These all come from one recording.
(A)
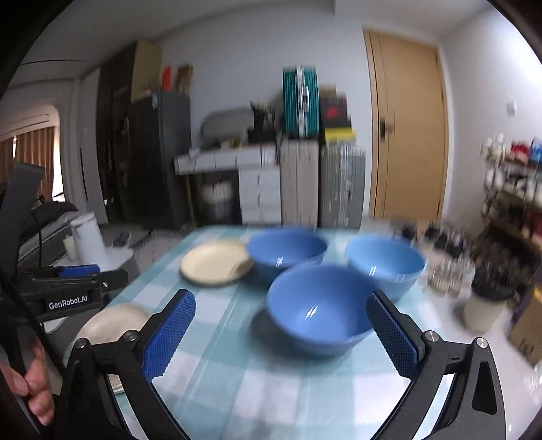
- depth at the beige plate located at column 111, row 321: 27 cm
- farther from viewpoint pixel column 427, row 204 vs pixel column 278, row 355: Pixel column 427, row 204
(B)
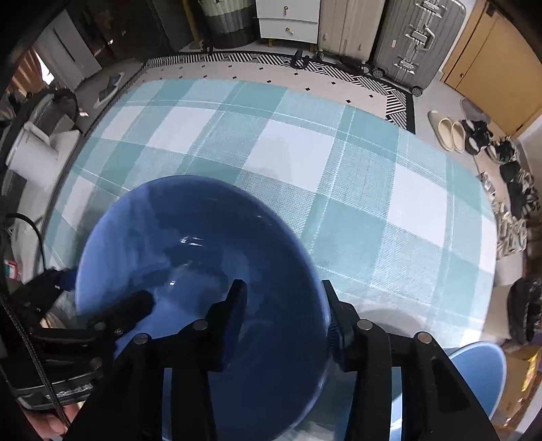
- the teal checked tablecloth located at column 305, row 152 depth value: 20 cm
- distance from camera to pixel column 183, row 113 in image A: 176 cm
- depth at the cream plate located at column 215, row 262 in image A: 51 cm
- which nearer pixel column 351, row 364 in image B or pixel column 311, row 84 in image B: Pixel column 351, row 364 in image B
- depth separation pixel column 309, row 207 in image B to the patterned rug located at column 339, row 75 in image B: 62 cm
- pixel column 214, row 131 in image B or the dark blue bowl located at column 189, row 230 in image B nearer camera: The dark blue bowl located at column 189, row 230 in image B
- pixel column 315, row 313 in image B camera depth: 9 cm
